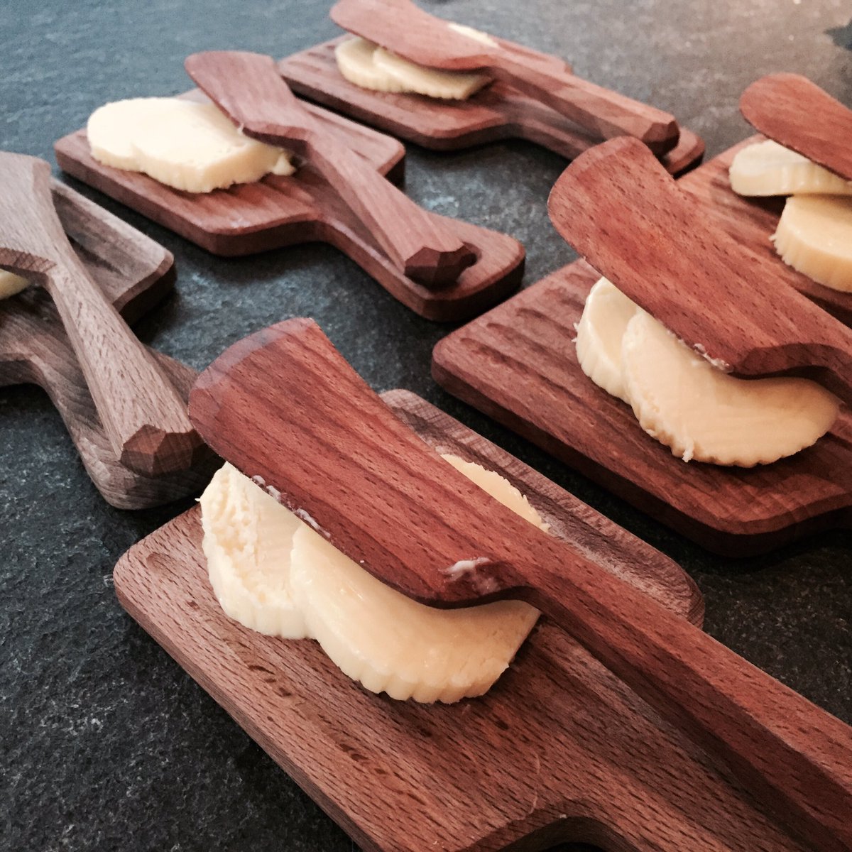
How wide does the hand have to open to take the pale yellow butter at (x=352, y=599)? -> about 3.9 centimeters
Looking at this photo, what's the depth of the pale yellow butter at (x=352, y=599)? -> about 22.5 centimeters
